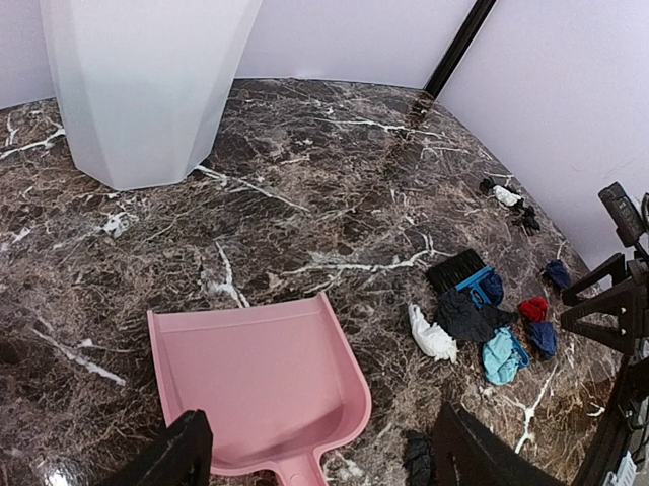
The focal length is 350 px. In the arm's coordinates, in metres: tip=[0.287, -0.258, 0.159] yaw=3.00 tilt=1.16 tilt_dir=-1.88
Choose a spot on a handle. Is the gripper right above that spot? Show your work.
Handle: at (296, 471)
Spot straight below the gripper: (246, 461)
Error right in the image ~ 0.026 m
Error up in the image ~ -0.006 m
Image right, in the arm's axes = (cos(yaw), sin(yaw)) = (cos(3.00), sin(3.00)) = (-0.990, 0.141)
Image up, in the arm's axes = (-sin(yaw), cos(yaw)) = (-0.141, -0.990)
Move = error right * image right + error up * image up = 0.026 * (-0.990, 0.141) + (-0.006) * (-0.141, -0.990) = (-0.025, 0.010) m
Goal = tip + move = (0.287, -0.258) + (-0.025, 0.010) = (0.262, -0.248) m
Length of the move = sqrt((-0.025)**2 + 0.010**2) = 0.027 m
Lined up (within 0.02 m)? 0.027 >= 0.02, so no
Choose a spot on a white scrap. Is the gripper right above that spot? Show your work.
White scrap: at (436, 343)
Spot straight below the gripper: (246, 461)
Error right in the image ~ 0.155 m
Error up in the image ~ 0.100 m
Image right, in the arm's axes = (cos(yaw), sin(yaw)) = (cos(3.00), sin(3.00)) = (-0.990, 0.141)
Image up, in the arm's axes = (-sin(yaw), cos(yaw)) = (-0.141, -0.990)
Move = error right * image right + error up * image up = 0.155 * (-0.990, 0.141) + 0.100 * (-0.141, -0.990) = (-0.168, -0.077) m
Goal = tip + move = (0.287, -0.258) + (-0.168, -0.077) = (0.119, -0.335) m
Length of the move = sqrt((-0.168)**2 + (-0.077)**2) = 0.185 m
Lined up (within 0.02 m)? 0.185 >= 0.02, so no
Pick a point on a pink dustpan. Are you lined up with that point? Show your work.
Pink dustpan: at (274, 375)
Spot straight below the gripper: (246, 461)
Error right in the image ~ 0.016 m
Error up in the image ~ 0.067 m
Image right, in the arm's axes = (cos(yaw), sin(yaw)) = (cos(3.00), sin(3.00)) = (-0.990, 0.141)
Image up, in the arm's axes = (-sin(yaw), cos(yaw)) = (-0.141, -0.990)
Move = error right * image right + error up * image up = 0.016 * (-0.990, 0.141) + 0.067 * (-0.141, -0.990) = (-0.025, -0.064) m
Goal = tip + move = (0.287, -0.258) + (-0.025, -0.064) = (0.262, -0.322) m
Length of the move = sqrt((-0.025)**2 + (-0.064)**2) = 0.069 m
Lined up (within 0.02 m)? 0.069 >= 0.02, so no
